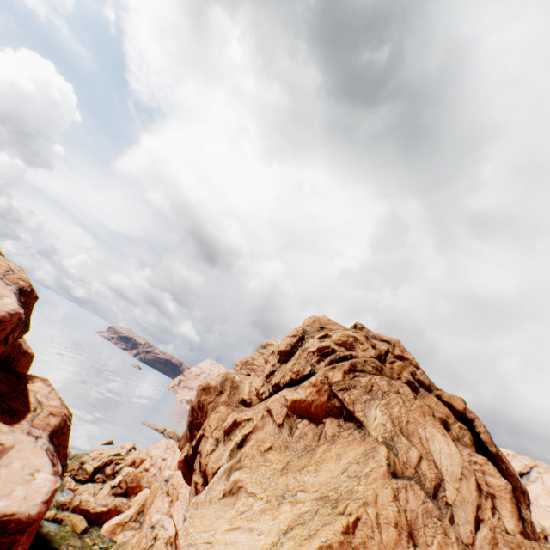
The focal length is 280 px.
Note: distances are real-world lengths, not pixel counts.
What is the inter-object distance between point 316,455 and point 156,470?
40455 mm

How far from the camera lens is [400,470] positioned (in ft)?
65.1

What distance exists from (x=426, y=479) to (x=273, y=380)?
1450 centimetres

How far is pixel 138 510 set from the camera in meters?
39.5

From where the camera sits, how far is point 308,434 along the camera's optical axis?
898 inches

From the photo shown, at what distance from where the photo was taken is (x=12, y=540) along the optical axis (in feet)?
59.5

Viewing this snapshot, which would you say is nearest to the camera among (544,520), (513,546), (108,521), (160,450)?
(513,546)

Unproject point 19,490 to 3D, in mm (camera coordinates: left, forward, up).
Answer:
(17693, 19031, -14898)

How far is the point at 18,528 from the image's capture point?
711 inches

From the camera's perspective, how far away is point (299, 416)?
23.9m

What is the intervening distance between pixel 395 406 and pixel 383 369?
5400mm

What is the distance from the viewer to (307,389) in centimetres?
2470

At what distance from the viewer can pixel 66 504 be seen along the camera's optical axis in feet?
121

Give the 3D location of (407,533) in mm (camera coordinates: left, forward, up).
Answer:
(-8170, 16922, -15891)

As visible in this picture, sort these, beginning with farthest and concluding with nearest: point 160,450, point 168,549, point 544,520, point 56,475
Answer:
point 544,520
point 160,450
point 168,549
point 56,475

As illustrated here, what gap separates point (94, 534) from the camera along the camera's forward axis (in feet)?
116

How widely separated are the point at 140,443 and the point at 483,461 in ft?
255

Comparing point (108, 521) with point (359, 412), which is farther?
point (108, 521)

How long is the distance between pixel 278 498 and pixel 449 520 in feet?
39.2

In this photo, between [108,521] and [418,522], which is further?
[108,521]

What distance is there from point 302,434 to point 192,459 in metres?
12.7

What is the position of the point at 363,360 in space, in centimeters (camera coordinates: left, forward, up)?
(-896, 2797, -870)

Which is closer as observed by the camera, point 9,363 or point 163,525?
point 163,525
